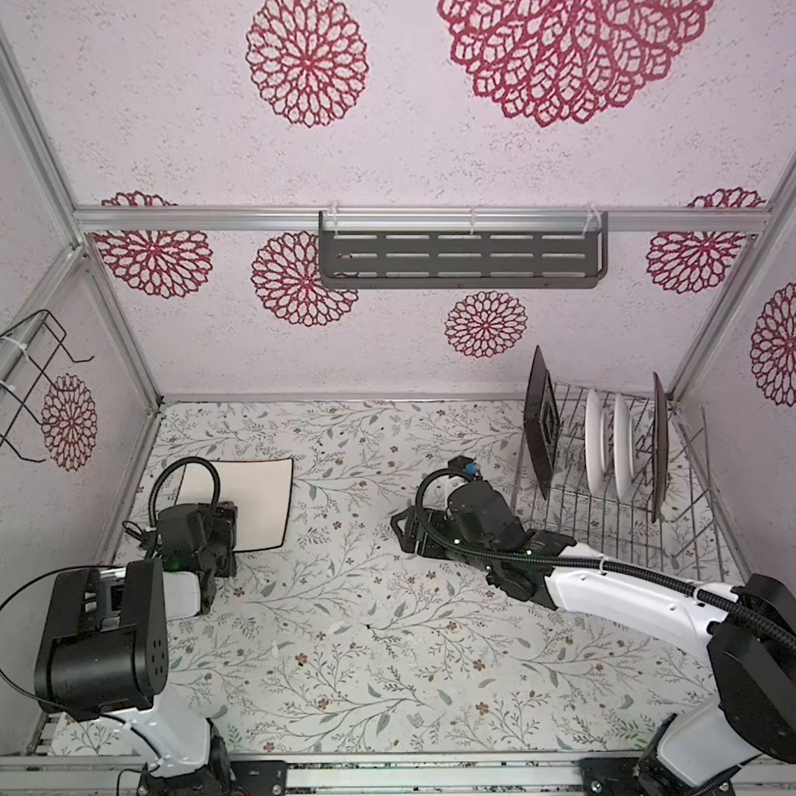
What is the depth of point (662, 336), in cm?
116.8
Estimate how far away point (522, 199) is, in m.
0.936
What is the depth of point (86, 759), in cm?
79.2
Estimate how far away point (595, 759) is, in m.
0.779
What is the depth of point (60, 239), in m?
0.939
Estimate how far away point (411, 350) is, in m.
1.195
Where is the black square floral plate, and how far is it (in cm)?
(541, 418), 92.9 cm
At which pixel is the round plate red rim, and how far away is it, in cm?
(624, 424), 98.2 cm
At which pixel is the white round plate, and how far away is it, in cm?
(596, 422), 98.2 cm
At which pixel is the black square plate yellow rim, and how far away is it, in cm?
(661, 418), 93.1 cm
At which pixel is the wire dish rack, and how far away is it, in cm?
(636, 478), 101.3 cm
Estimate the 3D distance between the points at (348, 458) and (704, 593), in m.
0.751
